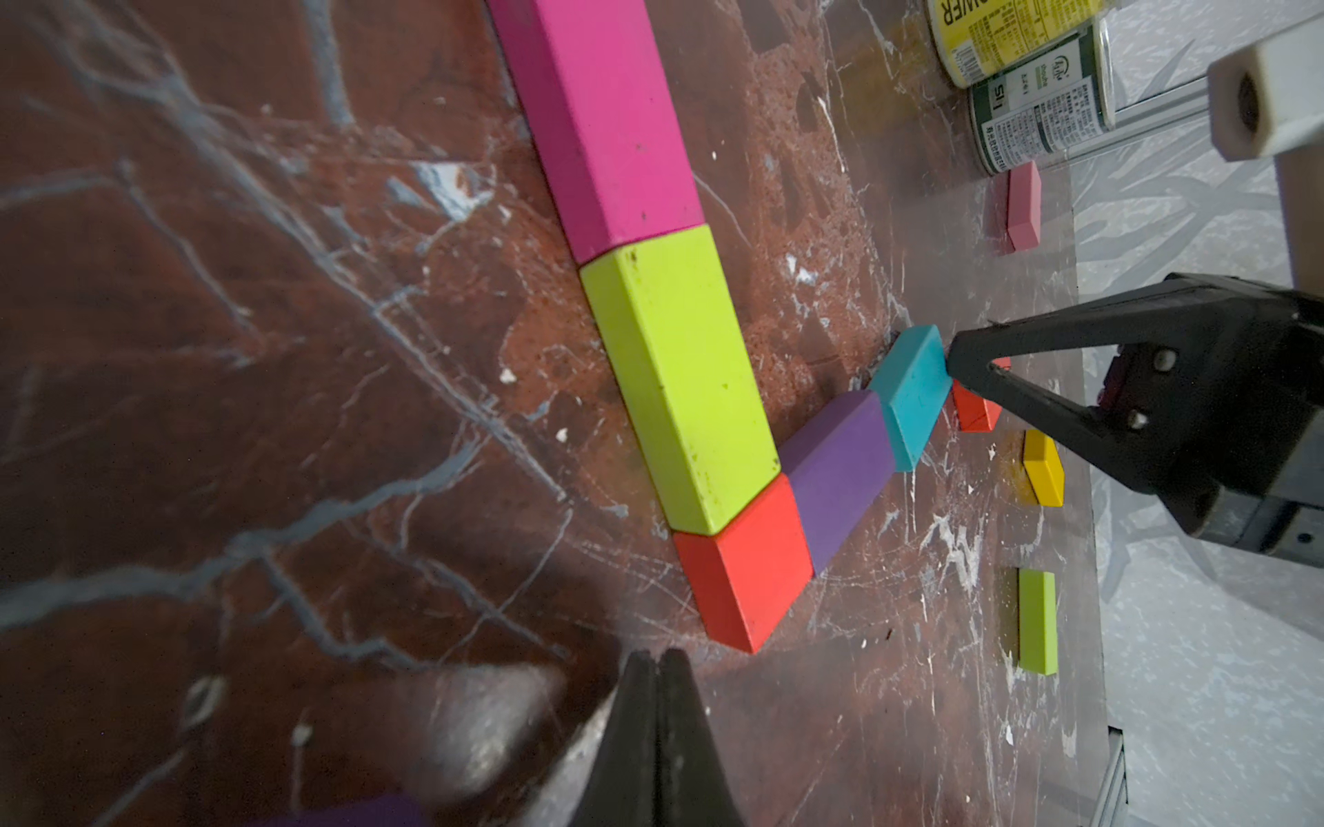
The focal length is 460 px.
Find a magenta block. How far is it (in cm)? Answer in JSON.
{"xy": [581, 49], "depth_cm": 8.5}
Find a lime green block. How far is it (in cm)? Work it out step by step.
Pixel: (659, 300)
Edge pixels: (641, 242), (728, 521)
Size in pixels = sqrt((728 - 641)^2 + (521 - 242)^2) = 292 px
Actual size: about 5.9 cm
Distance from the camera = focal length * actual size / size in pixels = 460 * 5.9 / 292 = 9.3 cm
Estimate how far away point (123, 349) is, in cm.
5.6
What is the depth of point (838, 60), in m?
0.185
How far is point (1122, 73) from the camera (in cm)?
55.9
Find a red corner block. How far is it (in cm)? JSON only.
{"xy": [747, 566], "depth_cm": 10.7}
